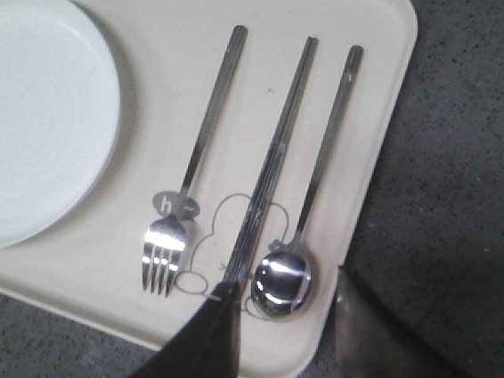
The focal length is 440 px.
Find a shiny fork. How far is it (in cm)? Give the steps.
Pixel: (166, 235)
Endpoints: (150, 287), (234, 27)
Apparent size = √((234 − 150)² + (287 − 27)²) = 273 px
Physical size ≈ 18.0 cm
Depth = focal length × physical size / apparent size = 440 × 18.0 / 273 = 29.0 cm
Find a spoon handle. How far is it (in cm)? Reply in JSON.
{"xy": [354, 55], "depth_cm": 28.9}
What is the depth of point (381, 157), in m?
0.28
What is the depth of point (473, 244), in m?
0.27
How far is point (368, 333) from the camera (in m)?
0.09
